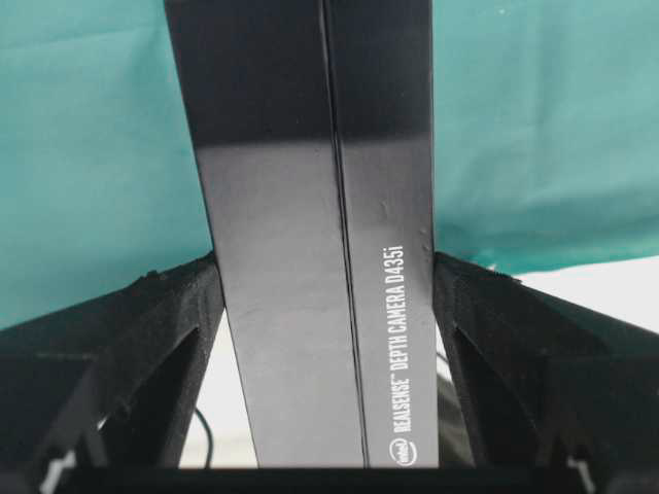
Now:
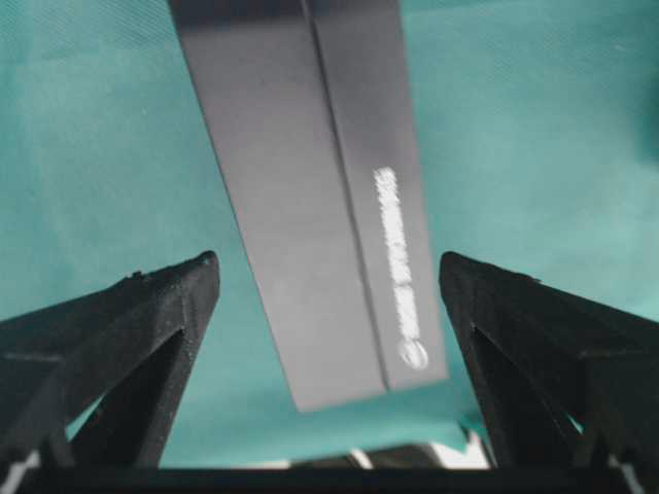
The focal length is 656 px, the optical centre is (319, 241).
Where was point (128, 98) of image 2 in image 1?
hidden
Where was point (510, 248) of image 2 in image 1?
[445, 139]
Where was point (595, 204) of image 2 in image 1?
[499, 110]
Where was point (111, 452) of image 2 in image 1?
on the gripper
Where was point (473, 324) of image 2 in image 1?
on the gripper
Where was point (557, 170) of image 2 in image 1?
[470, 86]
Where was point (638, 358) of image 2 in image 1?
on the gripper
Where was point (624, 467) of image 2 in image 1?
on the gripper
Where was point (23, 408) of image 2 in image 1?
on the gripper
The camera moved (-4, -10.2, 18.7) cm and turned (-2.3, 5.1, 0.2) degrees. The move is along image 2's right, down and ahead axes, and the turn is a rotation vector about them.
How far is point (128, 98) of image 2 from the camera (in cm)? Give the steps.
In image 1: hidden, so can't triangulate
Depth ≈ 24.4 cm
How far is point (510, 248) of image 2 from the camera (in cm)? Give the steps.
In image 1: (445, 139)
Lens distortion: small
Corrected for the turn = (445, 139) rotated by (2.3, -5.1, -0.2) degrees = (386, 113)
Shift in y = 113 − 248 = -135 px
Pixels from centre = 113 − 241 = -128 px
Depth = (focal length × move down − pixels from centre × move ahead) ÷ shift = (656 × (-10.2) − (-128) × 18.7) ÷ (-135) = (-6691.2 − (-2393.6)) ÷ (-135) = -4297.6 ÷ (-135) = 31.8 cm
